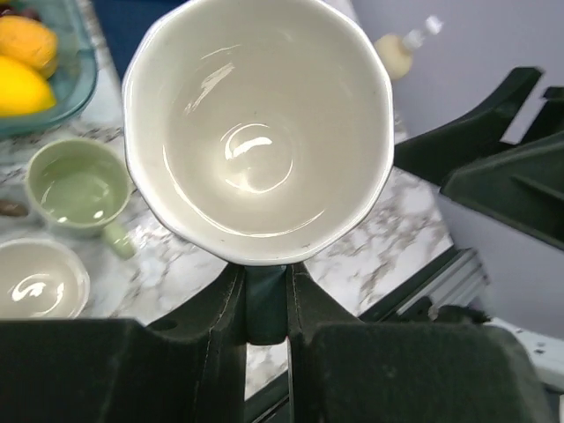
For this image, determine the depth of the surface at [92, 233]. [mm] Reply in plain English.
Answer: The distance from the camera to the surface at [92, 233] comes out to 352 mm.
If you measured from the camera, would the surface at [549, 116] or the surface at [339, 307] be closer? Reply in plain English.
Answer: Comparing the surface at [549, 116] and the surface at [339, 307], the smaller distance from the camera belongs to the surface at [339, 307].
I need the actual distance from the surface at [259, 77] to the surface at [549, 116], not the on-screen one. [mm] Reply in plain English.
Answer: The Euclidean distance from the surface at [259, 77] to the surface at [549, 116] measures 223 mm.
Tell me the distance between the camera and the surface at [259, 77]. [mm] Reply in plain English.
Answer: The z-distance from the camera to the surface at [259, 77] is 126 mm.
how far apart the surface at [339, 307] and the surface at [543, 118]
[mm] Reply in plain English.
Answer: From the surface at [339, 307] to the surface at [543, 118] it is 245 mm.
